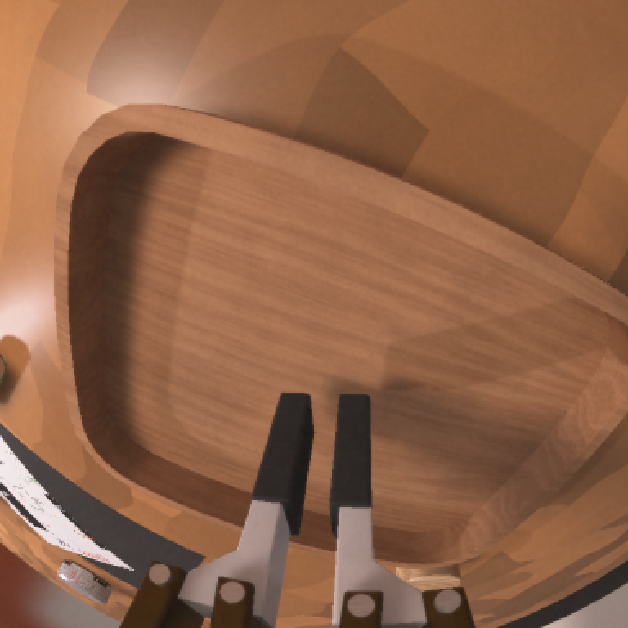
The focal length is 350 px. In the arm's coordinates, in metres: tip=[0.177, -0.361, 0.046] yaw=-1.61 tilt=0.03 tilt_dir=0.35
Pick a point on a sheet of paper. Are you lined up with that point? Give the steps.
Sheet of paper: pixel (5, 452)
Where the gripper would land: (330, 386)
Gap right in the image ≈ -0.296 m
Gap up in the image ≈ -0.122 m
Image right, in the arm's axes = (cos(yaw), sin(yaw)) = (cos(-1.61), sin(-1.61)) = (-0.039, -0.999)
Image up, in the arm's axes = (-sin(yaw), cos(yaw)) = (0.999, -0.039)
Move = gap right × image right + gap up × image up = -0.296 × (-0.039, -0.999) + (-0.122) × (0.999, -0.039) = (-0.110, 0.300) m
New position = tip + move = (0.177, -0.361) + (-0.110, 0.300) = (0.067, -0.061) m
Distance to move = √((-0.110)² + 0.300²) = 0.320 m
Lined up (within 0.02 m)? 0.320 ≥ 0.02, so no
